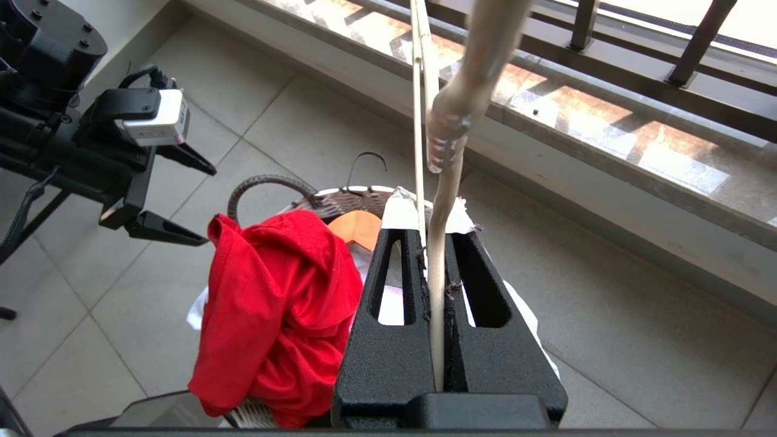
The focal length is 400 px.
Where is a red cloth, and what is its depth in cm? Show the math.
Pixel: (284, 283)
Opposite edges: (266, 403), (291, 212)
Size in the image = sqrt((291 - 266)^2 + (403 - 212)^2) = 193 px
Actual size: about 20.8 cm
Distance = focal length * actual size / size in the image = 400 * 20.8 / 193 = 43.1 cm
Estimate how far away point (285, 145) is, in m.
1.057
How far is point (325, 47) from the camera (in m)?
0.866
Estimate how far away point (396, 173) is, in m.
0.929
